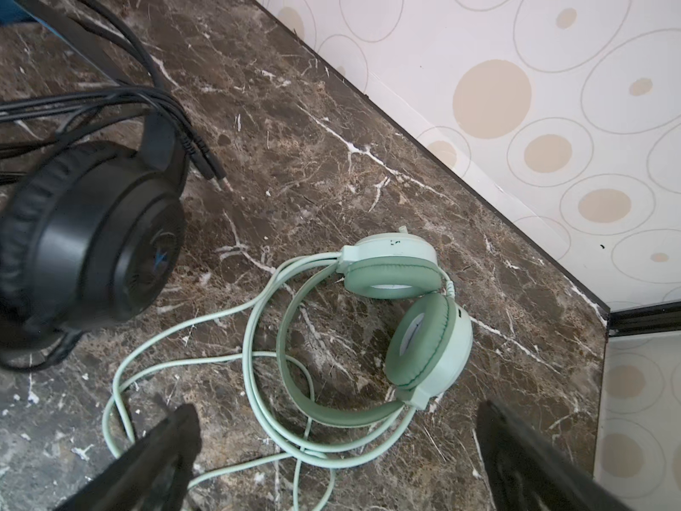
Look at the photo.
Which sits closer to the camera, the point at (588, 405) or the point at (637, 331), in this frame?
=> the point at (588, 405)
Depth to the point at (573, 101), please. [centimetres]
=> approximately 36.1cm
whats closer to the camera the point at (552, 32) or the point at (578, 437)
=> the point at (552, 32)
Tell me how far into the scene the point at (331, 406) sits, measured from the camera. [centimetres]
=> approximately 29.9cm
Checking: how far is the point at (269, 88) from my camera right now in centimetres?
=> approximately 41.2cm
